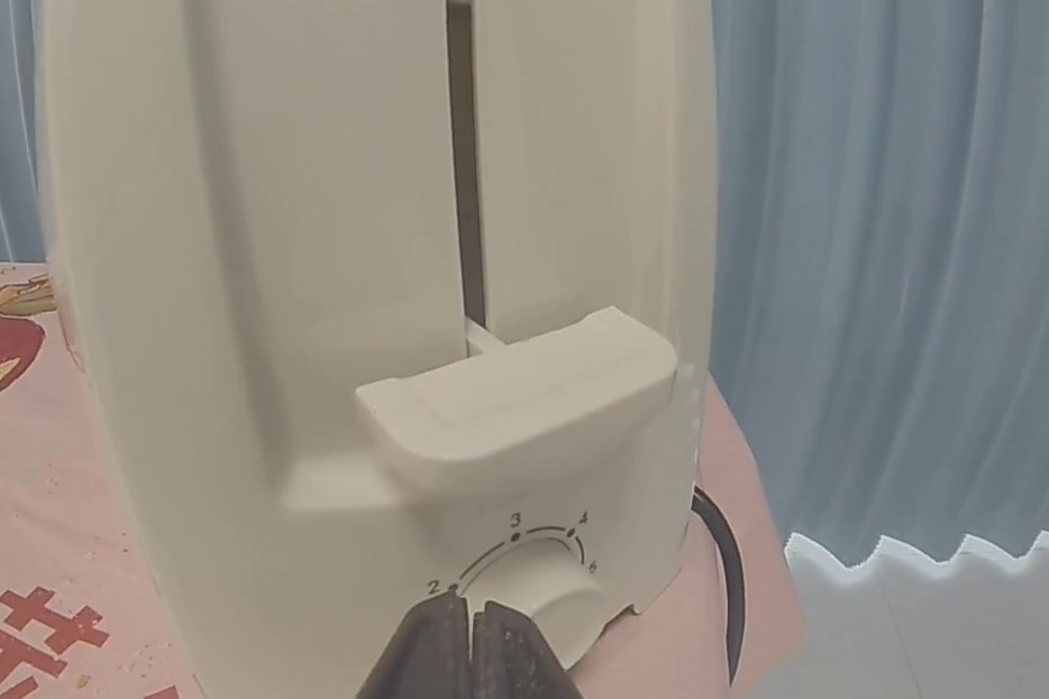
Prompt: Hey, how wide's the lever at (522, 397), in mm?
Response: 24 mm.

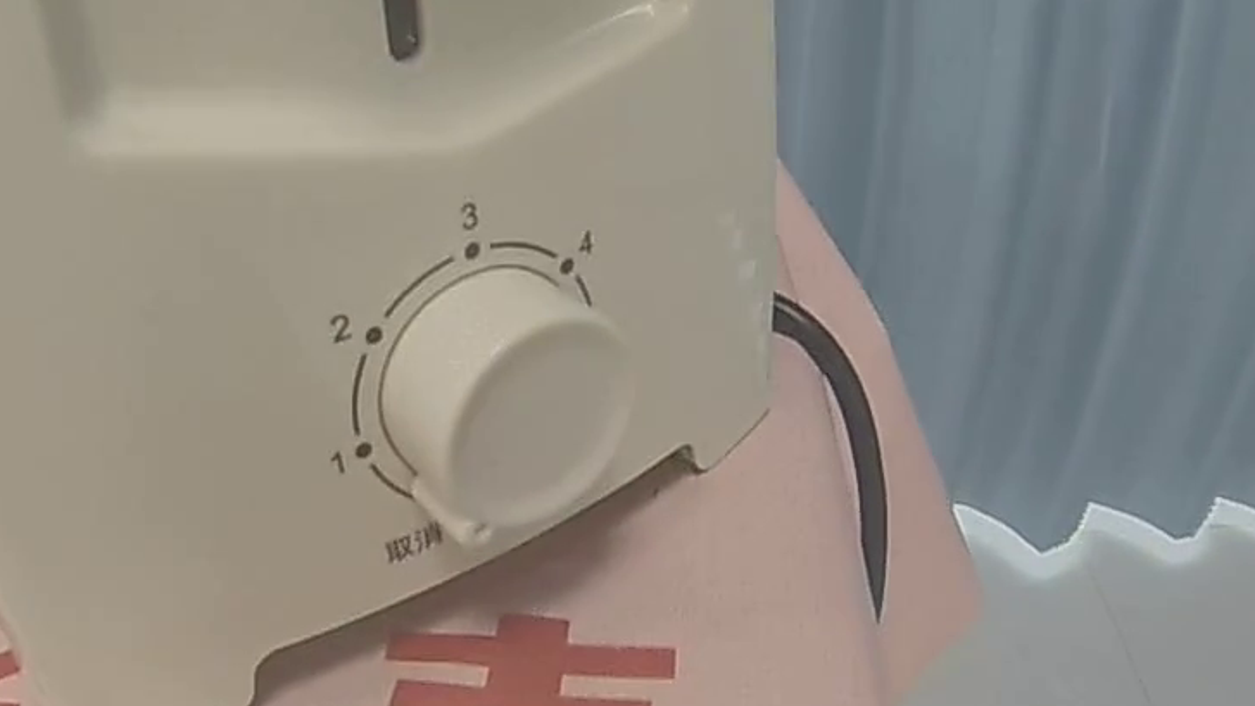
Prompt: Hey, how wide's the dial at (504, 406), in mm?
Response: 29 mm.

